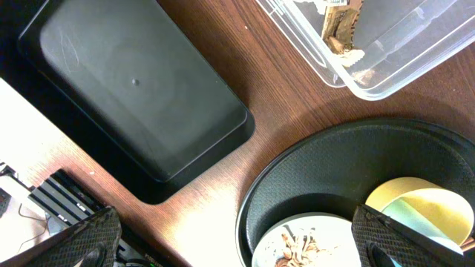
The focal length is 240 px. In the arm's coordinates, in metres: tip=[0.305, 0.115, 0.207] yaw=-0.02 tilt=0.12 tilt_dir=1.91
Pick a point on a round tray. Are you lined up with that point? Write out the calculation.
Round tray: at (322, 177)
Where the gripper would land: (244, 104)
Gap right in the image ≈ 0.109 m
Gap up in the image ≈ -0.104 m
Image right, in the arm's axes = (cos(yaw), sin(yaw)) = (cos(-0.02), sin(-0.02)) = (1.000, -0.020)
Image up, in the arm's axes = (-sin(yaw), cos(yaw)) = (0.020, 1.000)
Move = gap right * image right + gap up * image up = 0.109 * (1.000, -0.020) + (-0.104) * (0.020, 1.000) = (0.107, -0.106) m
Target = tip + move = (0.305, 0.115) + (0.107, -0.106) = (0.412, 0.009) m
Length of the move = sqrt(0.107^2 + (-0.106)^2) = 0.151 m
Lined up (within 0.02 m)? 0.151 >= 0.02, so no
